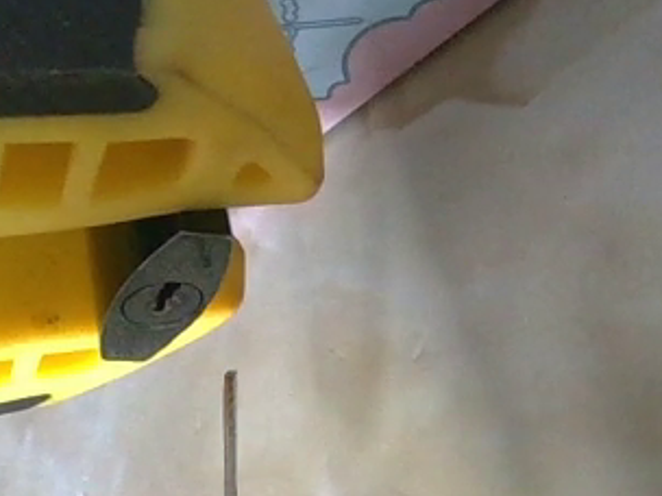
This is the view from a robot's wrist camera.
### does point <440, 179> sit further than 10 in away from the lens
No.

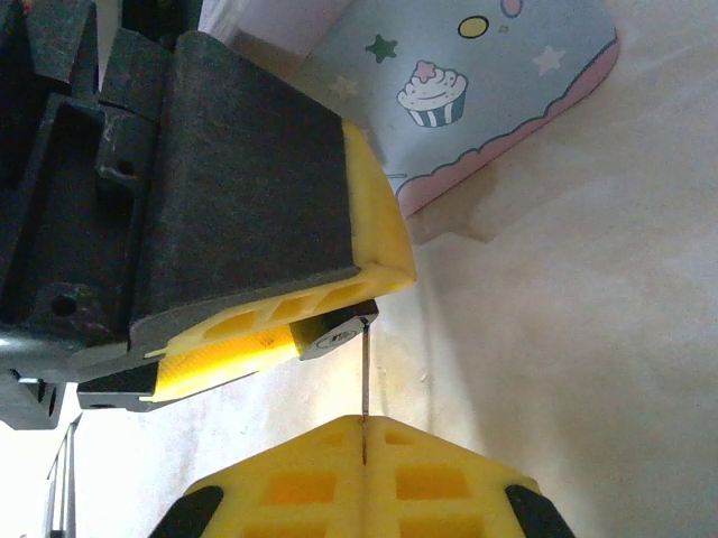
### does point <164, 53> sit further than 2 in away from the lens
Yes.

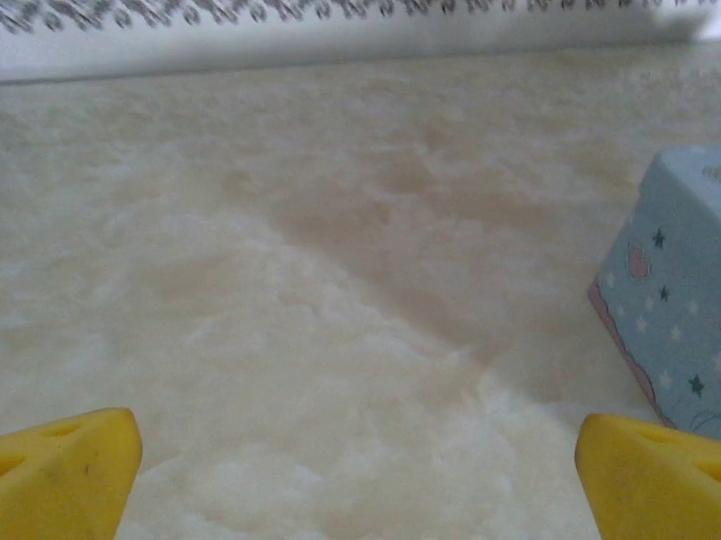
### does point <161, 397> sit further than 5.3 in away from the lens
Yes.

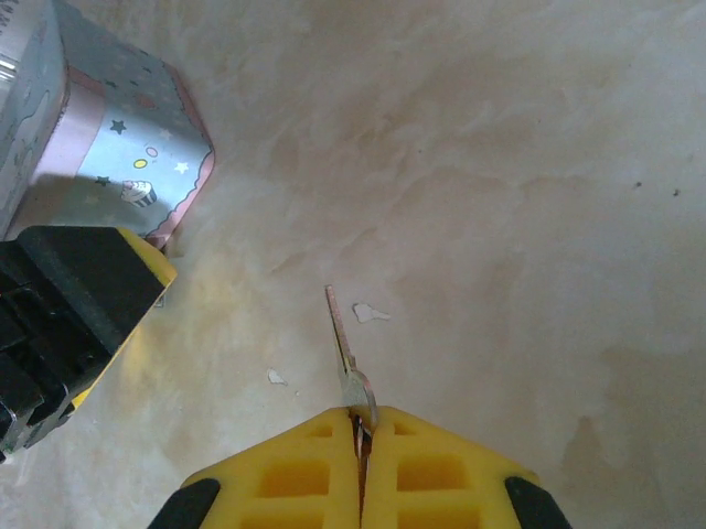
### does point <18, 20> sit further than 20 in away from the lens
Yes.

